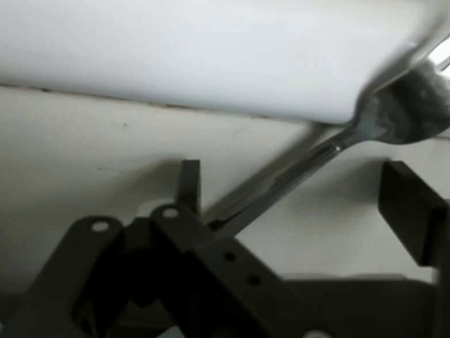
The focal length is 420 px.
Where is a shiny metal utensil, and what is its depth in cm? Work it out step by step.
Position in the image: (408, 110)
Edges: (378, 87), (422, 139)
Size in the image = √((422 − 378)² + (139 − 87)²) = 68 px
Actual size ≈ 2.3 cm
Depth = focal length × actual size / size in the image = 420 × 2.3 / 68 = 14.2 cm
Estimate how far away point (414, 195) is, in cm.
13.7
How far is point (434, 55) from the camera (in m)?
0.13
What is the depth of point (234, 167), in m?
0.17
